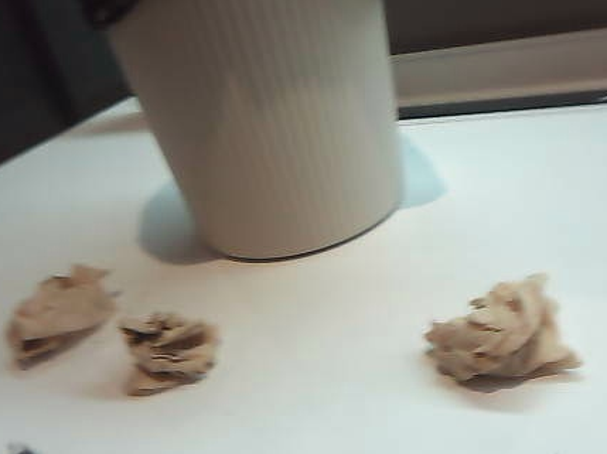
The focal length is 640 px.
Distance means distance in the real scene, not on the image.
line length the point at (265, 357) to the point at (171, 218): 279 millimeters
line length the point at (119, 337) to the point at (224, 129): 167 millimeters
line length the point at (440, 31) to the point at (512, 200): 369 millimeters
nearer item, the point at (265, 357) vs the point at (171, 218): the point at (265, 357)
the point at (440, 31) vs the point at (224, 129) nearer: the point at (224, 129)
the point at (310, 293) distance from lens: 458 millimeters
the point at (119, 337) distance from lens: 475 millimeters
